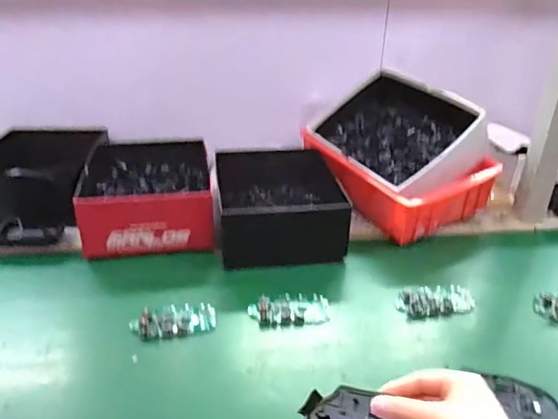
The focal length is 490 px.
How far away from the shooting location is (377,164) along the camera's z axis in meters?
0.782

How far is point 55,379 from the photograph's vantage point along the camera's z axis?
52.1cm

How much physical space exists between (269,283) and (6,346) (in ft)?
1.057

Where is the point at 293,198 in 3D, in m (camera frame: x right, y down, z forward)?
(0.025, -0.019, 0.851)

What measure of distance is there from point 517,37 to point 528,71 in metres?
0.062

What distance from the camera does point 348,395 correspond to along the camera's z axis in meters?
0.434

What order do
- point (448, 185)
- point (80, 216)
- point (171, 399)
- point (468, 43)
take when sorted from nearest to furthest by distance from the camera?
point (171, 399), point (80, 216), point (448, 185), point (468, 43)

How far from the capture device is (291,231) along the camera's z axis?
0.693 metres

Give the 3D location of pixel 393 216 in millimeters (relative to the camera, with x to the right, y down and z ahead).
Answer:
(172, 10, 736)

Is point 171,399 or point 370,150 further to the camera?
point 370,150

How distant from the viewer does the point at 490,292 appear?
0.762 meters

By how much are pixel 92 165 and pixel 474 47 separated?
0.710 metres

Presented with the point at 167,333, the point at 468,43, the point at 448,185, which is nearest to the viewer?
the point at 167,333

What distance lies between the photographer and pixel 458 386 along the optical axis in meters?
0.391

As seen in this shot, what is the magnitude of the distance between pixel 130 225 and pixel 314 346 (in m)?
0.310

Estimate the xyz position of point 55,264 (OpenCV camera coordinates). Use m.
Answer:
(-0.317, 0.079, 0.692)

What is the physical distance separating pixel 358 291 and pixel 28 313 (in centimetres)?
43.2

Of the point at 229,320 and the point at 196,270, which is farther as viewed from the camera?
the point at 196,270

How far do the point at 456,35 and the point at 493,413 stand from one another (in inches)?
28.82

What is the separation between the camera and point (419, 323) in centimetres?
61.1

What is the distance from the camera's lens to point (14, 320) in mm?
591

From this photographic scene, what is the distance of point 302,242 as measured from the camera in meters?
0.698

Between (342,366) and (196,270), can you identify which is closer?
(342,366)
